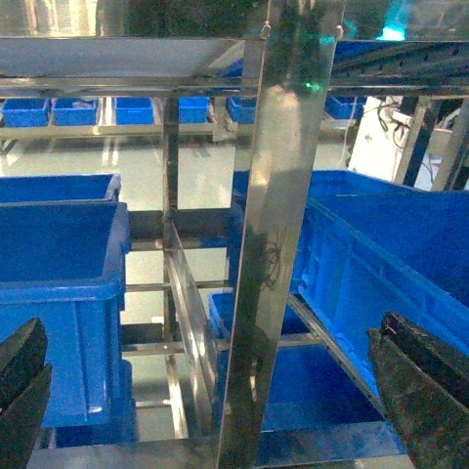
The left/right displacement of the post at pixel (293, 63) relative to the tool tip is 5cm right.
The depth of the post at pixel (293, 63) is 20cm.
